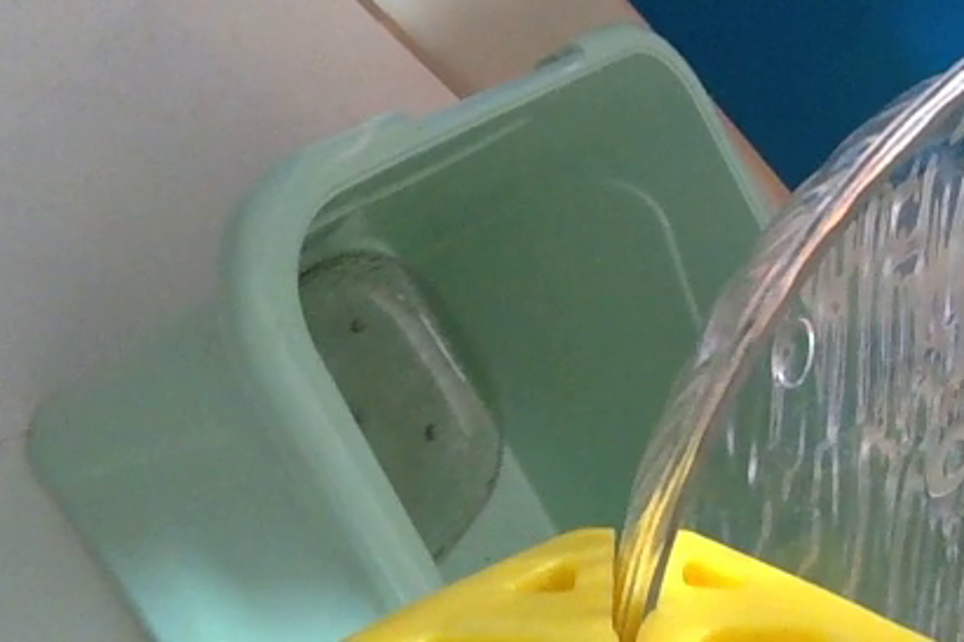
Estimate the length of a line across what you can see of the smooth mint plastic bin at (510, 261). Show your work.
Actual span ≈ 29.4 cm
Edge pixels: (82, 534), (754, 184)
Span in the image = √((754 − 82)² + (534 − 184)²) = 758 px
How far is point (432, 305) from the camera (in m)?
0.48
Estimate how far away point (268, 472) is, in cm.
23.9
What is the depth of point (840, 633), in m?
0.07
